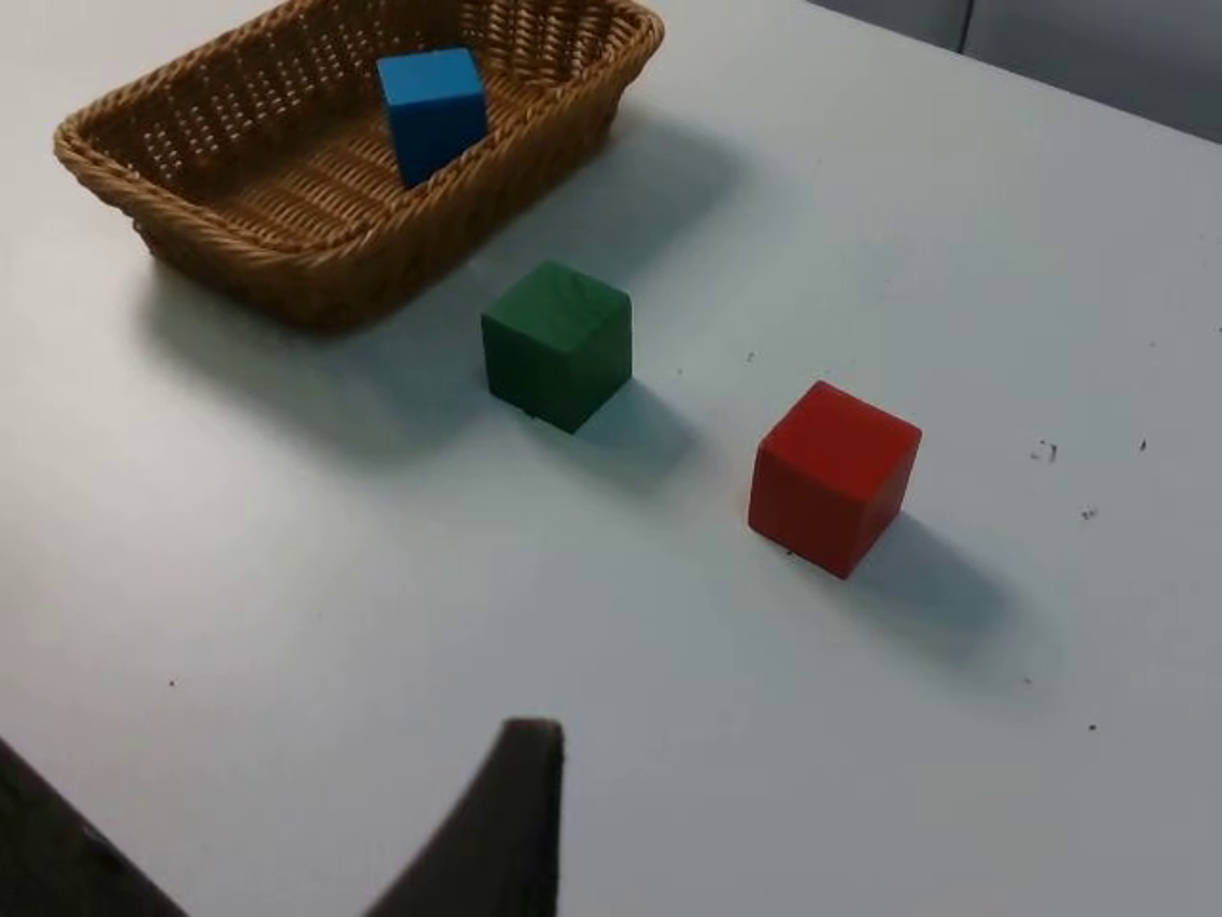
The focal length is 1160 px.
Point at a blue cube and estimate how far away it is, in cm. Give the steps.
Position in the image: (434, 113)
Opposite edges: (388, 124), (485, 103)
Size in pixels = sqrt((485 - 388)^2 + (124 - 103)^2) = 99 px
Actual size: about 5.2 cm
Distance = focal length * actual size / size in pixels = 1160 * 5.2 / 99 = 60.9 cm
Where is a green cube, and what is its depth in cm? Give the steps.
Position in the image: (558, 344)
Opposite edges: (526, 414), (587, 276)
Size in pixels = sqrt((587 - 526)^2 + (414 - 276)^2) = 151 px
Actual size: about 6.9 cm
Distance = focal length * actual size / size in pixels = 1160 * 6.9 / 151 = 53.0 cm
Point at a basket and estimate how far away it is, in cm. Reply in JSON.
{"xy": [289, 268], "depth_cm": 51.3}
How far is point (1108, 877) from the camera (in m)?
0.400
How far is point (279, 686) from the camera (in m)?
0.449
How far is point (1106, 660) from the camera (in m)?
0.457
